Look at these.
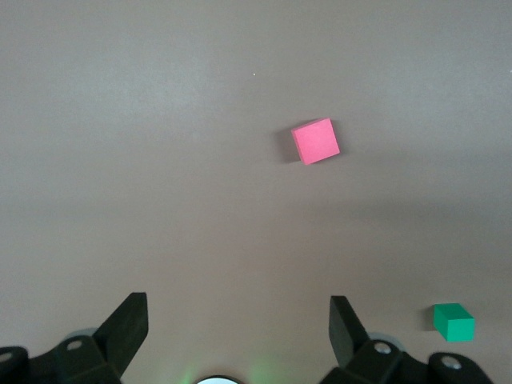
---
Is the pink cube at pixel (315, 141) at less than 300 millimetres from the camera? No
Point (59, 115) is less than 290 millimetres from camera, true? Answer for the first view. No
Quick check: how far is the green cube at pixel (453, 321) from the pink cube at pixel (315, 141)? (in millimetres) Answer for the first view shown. 437
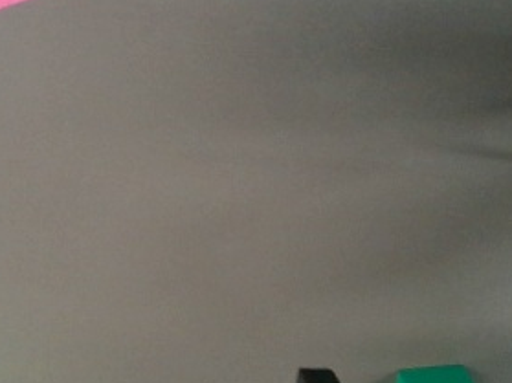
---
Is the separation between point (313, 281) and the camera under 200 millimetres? No
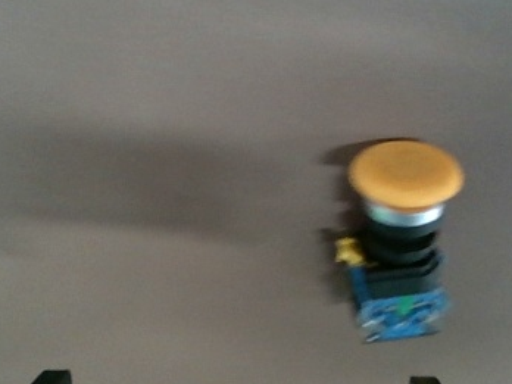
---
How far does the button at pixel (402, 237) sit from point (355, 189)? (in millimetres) 32
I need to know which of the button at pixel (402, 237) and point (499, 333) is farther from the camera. point (499, 333)
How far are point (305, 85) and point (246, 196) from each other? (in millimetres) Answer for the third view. 50
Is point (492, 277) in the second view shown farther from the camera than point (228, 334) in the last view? Yes
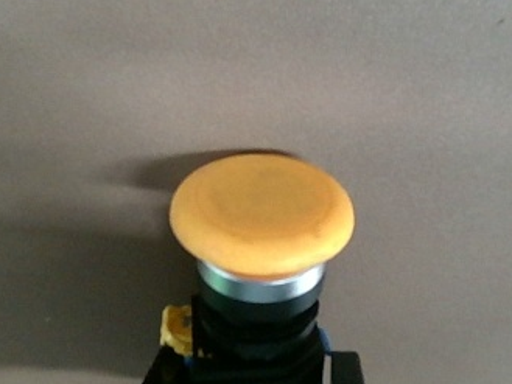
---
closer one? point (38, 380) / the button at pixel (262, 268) button at pixel (262, 268)
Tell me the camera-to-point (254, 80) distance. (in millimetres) 133
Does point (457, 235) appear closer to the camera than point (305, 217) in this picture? No
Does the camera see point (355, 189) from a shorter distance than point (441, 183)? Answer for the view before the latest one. No
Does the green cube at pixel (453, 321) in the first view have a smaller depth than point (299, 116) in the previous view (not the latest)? No
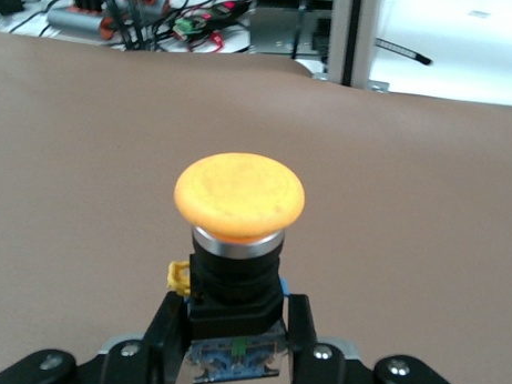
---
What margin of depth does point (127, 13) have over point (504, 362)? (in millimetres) 341
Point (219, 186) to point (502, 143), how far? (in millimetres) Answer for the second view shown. 169
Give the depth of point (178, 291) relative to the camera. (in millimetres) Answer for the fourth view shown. 159
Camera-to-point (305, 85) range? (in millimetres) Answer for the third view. 205
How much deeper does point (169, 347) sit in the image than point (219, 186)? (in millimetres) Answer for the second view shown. 72
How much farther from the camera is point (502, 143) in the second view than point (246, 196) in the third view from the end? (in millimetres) 223
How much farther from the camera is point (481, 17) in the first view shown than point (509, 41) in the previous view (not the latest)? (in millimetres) 366
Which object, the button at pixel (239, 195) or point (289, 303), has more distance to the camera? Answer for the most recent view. point (289, 303)
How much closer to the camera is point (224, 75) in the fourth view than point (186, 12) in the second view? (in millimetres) 226
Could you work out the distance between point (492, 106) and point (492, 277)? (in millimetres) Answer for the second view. 137
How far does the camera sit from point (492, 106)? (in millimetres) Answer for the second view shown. 432
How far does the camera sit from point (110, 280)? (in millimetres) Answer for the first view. 637
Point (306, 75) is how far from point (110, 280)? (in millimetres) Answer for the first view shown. 554
